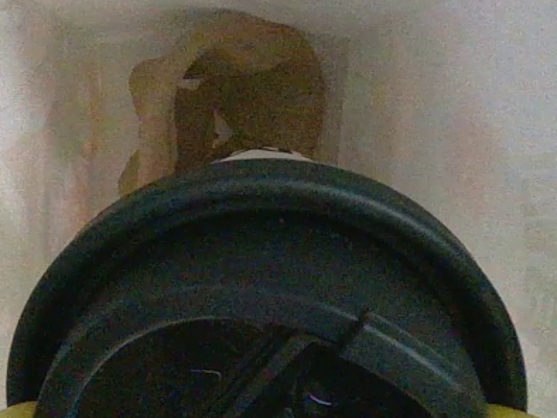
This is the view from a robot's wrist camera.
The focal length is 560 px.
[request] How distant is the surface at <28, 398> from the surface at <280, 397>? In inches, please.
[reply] I get 1.8in.
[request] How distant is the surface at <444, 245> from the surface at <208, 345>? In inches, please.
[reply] I get 1.5in.
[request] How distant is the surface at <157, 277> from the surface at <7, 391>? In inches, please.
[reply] I get 1.6in.
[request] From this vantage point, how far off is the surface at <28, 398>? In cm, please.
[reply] Close to 8.9cm.
